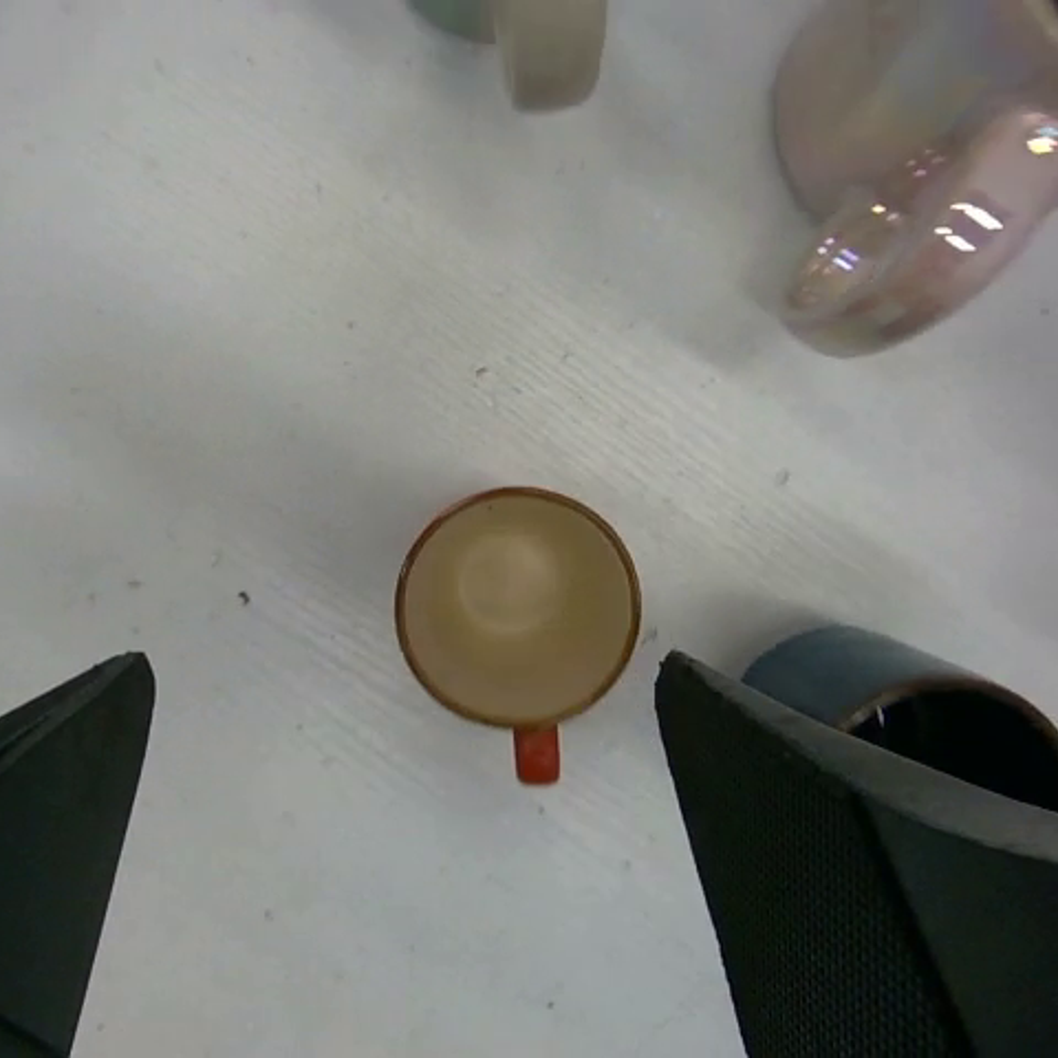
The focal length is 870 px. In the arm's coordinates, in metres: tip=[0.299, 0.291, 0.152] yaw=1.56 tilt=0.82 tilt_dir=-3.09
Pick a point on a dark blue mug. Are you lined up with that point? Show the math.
Dark blue mug: pixel (860, 682)
Spot straight below the gripper: (425, 581)
Error right in the picture: about 0.108 m
Error up in the picture: about -0.020 m
Picture right, in the arm's axes = (cos(yaw), sin(yaw)) = (cos(1.56), sin(1.56)) = (0.011, 1.000)
Picture up, in the arm's axes = (-sin(yaw), cos(yaw)) = (-1.000, 0.011)
Move = error right * picture right + error up * picture up = 0.108 * (0.011, 1.000) + (-0.020) * (-1.000, 0.011) = (0.021, 0.108) m
New position = tip + move = (0.299, 0.291) + (0.021, 0.108) = (0.320, 0.399) m
Distance to move = sqrt(0.021^2 + 0.108^2) = 0.110 m
Lined up (within 0.02 m)? 0.110 >= 0.02, so no
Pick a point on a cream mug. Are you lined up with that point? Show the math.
Cream mug: pixel (933, 120)
Spot straight below the gripper: (425, 581)
Error right in the picture: about 0.113 m
Error up in the picture: about 0.108 m
Picture right, in the arm's axes = (cos(yaw), sin(yaw)) = (cos(1.56), sin(1.56)) = (0.011, 1.000)
Picture up, in the arm's axes = (-sin(yaw), cos(yaw)) = (-1.000, 0.011)
Move = error right * picture right + error up * picture up = 0.113 * (0.011, 1.000) + 0.108 * (-1.000, 0.011) = (-0.107, 0.114) m
New position = tip + move = (0.299, 0.291) + (-0.107, 0.114) = (0.192, 0.405) m
Distance to move = sqrt((-0.107)^2 + 0.114^2) = 0.156 m
Lined up (within 0.02 m)? 0.156 >= 0.02, so no
